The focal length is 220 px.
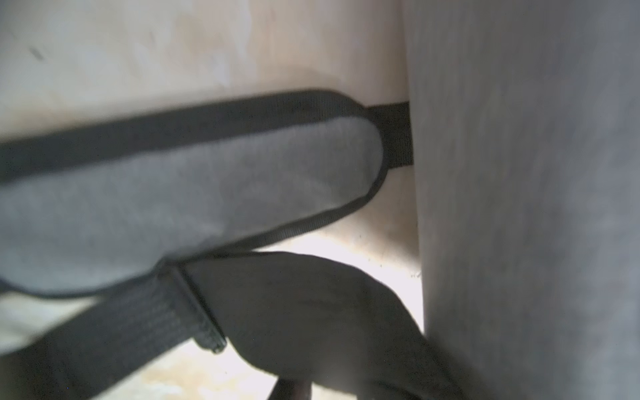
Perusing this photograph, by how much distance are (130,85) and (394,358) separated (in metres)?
0.123

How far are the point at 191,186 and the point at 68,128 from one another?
38 mm

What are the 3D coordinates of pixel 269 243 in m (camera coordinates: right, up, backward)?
(-0.027, -0.019, -0.113)

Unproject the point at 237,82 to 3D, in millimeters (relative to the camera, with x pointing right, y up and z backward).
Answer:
(-33, 44, -86)

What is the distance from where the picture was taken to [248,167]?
0.307 feet

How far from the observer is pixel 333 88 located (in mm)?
100

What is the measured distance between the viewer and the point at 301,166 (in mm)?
103

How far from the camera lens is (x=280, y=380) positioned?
72mm

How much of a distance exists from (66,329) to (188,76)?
105mm

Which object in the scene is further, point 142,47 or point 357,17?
point 357,17

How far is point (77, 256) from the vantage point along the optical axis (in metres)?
0.081

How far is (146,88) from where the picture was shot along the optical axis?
7.7 cm

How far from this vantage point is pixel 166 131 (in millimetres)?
79

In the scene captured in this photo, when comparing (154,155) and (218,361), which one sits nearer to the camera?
(154,155)

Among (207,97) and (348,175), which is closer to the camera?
(207,97)

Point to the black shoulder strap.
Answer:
(312, 312)

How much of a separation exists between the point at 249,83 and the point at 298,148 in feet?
0.098

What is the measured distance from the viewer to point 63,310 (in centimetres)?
8.6
